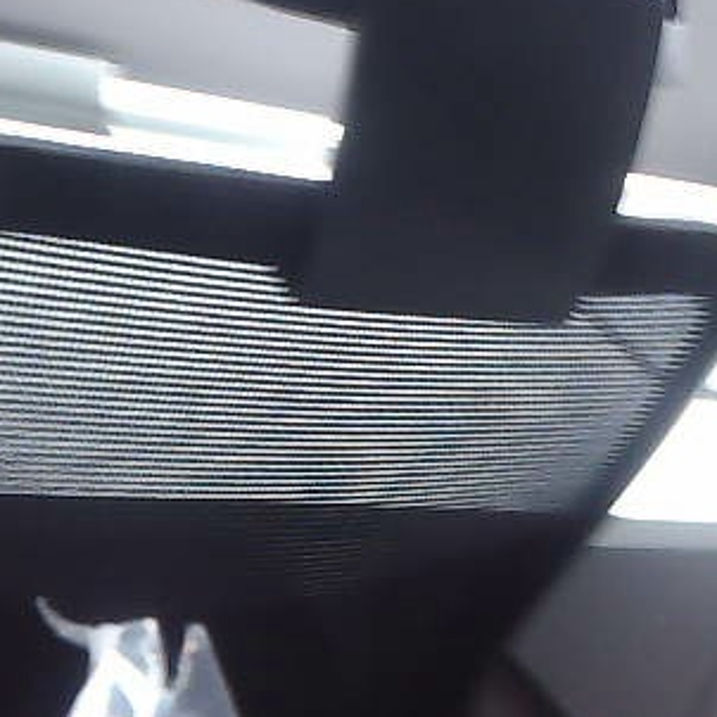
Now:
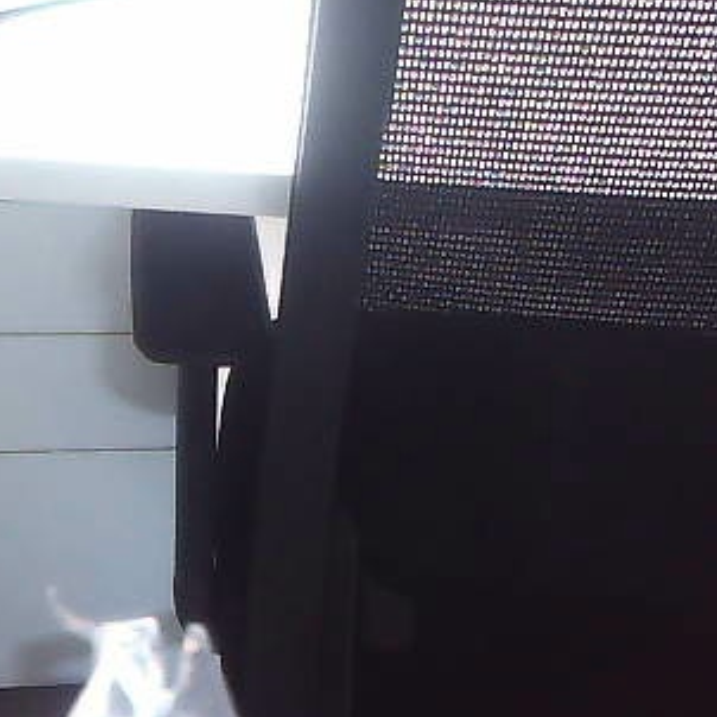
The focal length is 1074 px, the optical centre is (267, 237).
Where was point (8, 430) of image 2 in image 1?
out of view
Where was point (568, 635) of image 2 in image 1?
out of view
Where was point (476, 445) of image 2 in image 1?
out of view
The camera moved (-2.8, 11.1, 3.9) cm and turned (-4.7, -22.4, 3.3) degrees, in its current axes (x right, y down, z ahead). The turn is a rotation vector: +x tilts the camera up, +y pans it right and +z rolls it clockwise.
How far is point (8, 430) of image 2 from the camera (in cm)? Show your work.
Match in image 1: out of view, so can't triangulate
Depth by eye ≈ 92.5 cm
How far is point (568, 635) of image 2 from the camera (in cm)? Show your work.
Match in image 1: out of view, so can't triangulate
Depth by eye ≈ 58.5 cm
